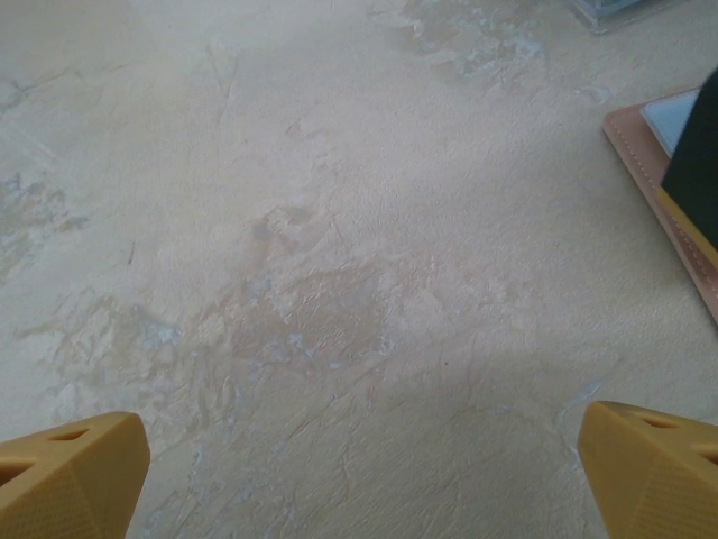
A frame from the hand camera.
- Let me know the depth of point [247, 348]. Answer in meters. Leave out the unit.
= 0.183
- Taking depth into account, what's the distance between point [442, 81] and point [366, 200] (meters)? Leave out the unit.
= 0.077
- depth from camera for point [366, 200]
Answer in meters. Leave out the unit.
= 0.201
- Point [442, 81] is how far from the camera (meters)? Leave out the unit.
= 0.220
